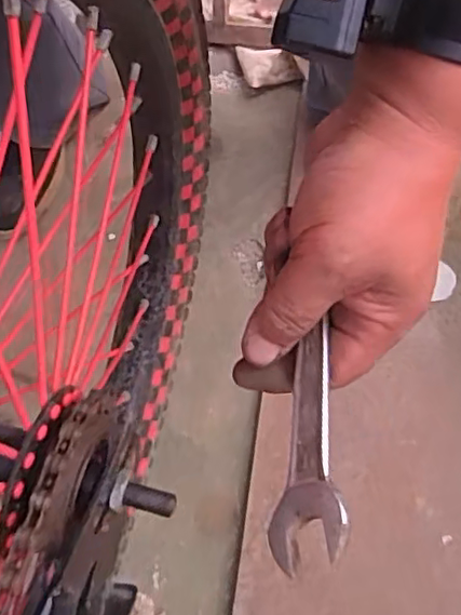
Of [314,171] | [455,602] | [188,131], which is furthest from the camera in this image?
[455,602]

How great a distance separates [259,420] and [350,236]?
46.9 centimetres

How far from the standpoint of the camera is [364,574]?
653mm

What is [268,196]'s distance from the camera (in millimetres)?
766

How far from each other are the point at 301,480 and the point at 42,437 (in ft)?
0.337

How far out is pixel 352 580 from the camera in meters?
0.653

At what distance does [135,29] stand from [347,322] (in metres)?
0.171

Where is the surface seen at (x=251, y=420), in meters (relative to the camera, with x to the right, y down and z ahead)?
(0.023, 0.108, 0.704)

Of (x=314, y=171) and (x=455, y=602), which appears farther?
(x=455, y=602)

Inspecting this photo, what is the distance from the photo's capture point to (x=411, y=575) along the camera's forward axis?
646 millimetres

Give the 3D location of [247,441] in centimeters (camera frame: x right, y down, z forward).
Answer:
(1.9, 12.7, 69.9)

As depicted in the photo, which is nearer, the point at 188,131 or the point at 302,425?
the point at 302,425

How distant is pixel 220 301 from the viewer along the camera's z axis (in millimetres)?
754

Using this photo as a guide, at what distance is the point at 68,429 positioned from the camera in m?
0.268

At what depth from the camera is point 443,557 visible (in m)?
0.645

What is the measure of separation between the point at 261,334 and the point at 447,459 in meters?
0.456

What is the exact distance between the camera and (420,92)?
0.786ft

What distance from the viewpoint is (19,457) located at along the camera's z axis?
0.263 meters

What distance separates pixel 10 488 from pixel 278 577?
0.447 metres

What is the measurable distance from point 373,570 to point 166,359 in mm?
304

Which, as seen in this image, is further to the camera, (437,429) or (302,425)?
(437,429)

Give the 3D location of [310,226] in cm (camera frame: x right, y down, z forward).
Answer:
(3.2, -3.4, 25.7)

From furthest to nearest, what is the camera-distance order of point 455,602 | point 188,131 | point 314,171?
point 455,602, point 188,131, point 314,171
